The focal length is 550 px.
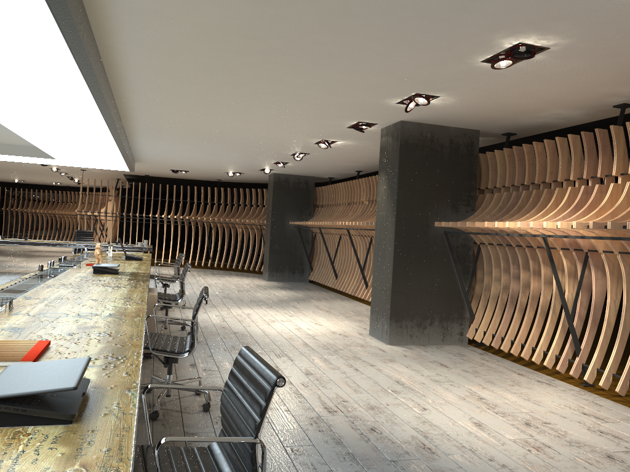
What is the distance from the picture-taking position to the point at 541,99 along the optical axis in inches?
213

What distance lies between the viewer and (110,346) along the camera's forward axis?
2.55 meters

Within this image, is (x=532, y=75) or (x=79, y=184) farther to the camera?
(x=79, y=184)

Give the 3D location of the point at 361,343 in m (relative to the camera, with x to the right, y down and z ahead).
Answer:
(0.57, 1.44, 6.72)

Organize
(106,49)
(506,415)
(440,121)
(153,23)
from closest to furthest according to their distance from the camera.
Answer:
1. (153,23)
2. (506,415)
3. (106,49)
4. (440,121)

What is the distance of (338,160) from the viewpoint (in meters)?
10.9

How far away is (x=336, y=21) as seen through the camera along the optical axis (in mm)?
3702

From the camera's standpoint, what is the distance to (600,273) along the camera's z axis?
5334mm

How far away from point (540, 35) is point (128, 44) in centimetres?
316

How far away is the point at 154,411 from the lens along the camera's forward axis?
3.71m

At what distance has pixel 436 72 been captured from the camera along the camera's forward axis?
15.4ft

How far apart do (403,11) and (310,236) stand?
35.8 ft

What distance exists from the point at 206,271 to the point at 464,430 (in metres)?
12.7

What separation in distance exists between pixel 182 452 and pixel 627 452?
3060 millimetres

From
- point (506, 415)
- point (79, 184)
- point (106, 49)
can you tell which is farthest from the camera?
point (79, 184)

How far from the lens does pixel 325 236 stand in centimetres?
1355

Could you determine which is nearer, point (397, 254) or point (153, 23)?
point (153, 23)

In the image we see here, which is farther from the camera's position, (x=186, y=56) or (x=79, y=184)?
(x=79, y=184)

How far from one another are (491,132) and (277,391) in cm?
455

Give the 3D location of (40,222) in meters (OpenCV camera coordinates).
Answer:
(-12.64, -0.18, 25.16)

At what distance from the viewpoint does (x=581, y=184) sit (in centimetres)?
571

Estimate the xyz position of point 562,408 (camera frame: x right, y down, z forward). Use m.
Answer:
(2.05, 1.51, 4.51)

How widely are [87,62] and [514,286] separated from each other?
16.9 ft
